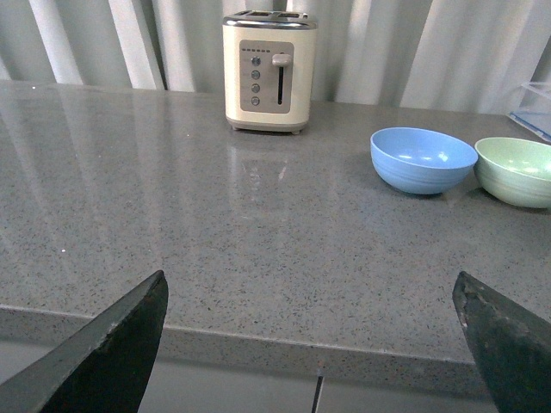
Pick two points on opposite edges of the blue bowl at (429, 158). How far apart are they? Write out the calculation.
True size: about 11.5 cm
Opposite edges: (371, 154), (470, 169)
Size in the image = sqrt((470 - 371)^2 + (169 - 154)^2) = 100 px
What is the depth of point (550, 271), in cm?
32.8
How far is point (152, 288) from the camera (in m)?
0.09
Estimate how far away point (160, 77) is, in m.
0.85
